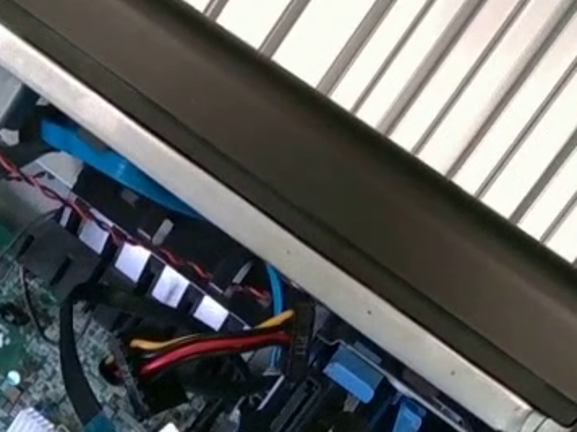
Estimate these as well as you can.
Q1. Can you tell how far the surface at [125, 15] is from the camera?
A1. 0.191 m

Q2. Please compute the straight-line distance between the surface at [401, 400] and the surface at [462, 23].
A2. 0.217 m

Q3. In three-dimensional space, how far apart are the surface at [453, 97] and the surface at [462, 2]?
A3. 0.050 m

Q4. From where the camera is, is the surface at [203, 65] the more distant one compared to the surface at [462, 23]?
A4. No

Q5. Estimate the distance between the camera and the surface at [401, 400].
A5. 0.211 m

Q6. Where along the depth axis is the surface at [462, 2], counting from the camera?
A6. 0.345 m

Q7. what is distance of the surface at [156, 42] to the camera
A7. 0.189 m

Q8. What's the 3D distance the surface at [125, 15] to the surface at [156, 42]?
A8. 0.013 m

